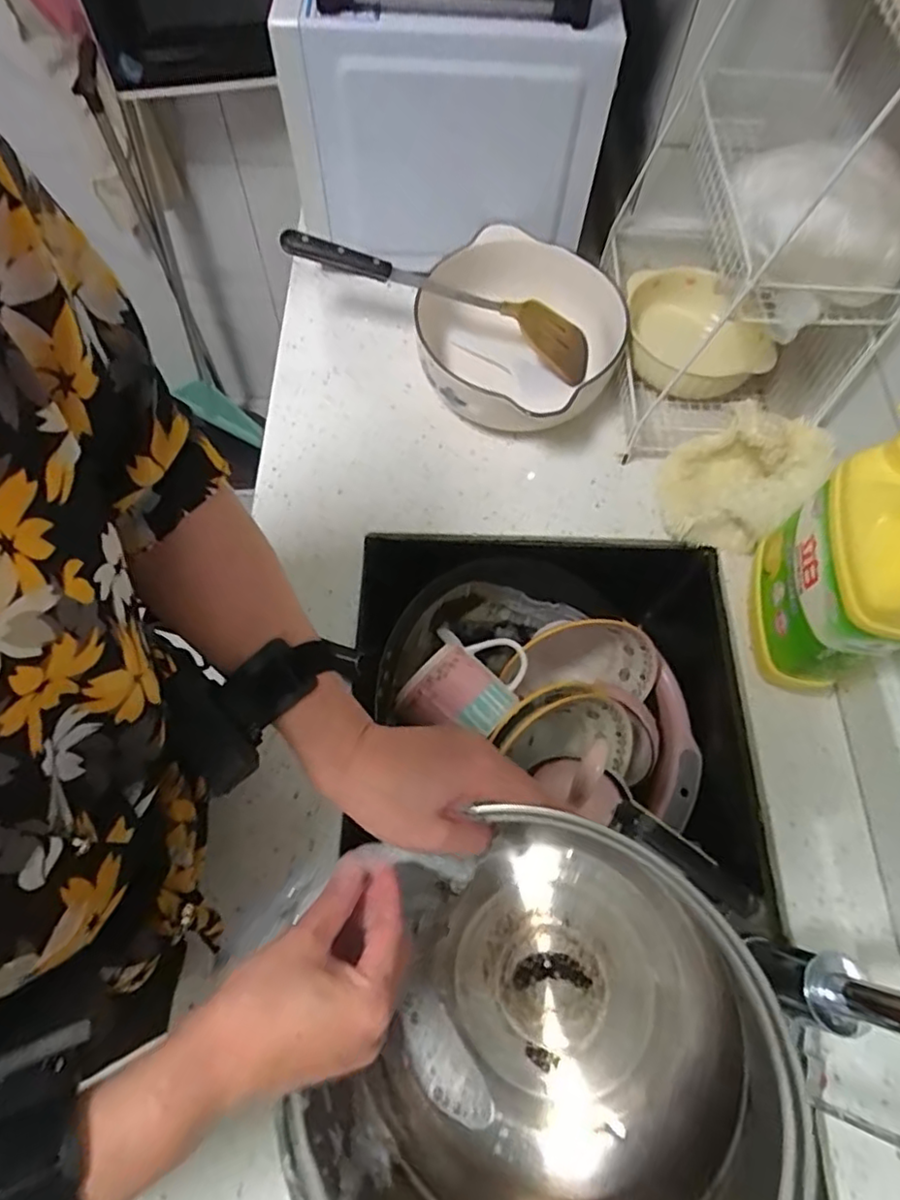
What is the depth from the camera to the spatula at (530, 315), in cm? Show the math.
Edges: (287, 228), (587, 368)
Physical span across the line of sight ≈ 35.7 cm
Span in the image = √((587 − 287)² + (368 − 228)²) = 331 px
Focal length ≈ 630 px
Distance = focal length × physical span / span in the image = 630 × 35.7 / 331 = 67.9 cm
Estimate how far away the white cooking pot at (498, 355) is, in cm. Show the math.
Edges: (414, 329), (627, 329)
Physical span across the line of sight ≈ 23.7 cm
Span in the image = 627 − 414 = 213 px
Distance = focal length × physical span / span in the image = 630 × 23.7 / 213 = 70.1 cm
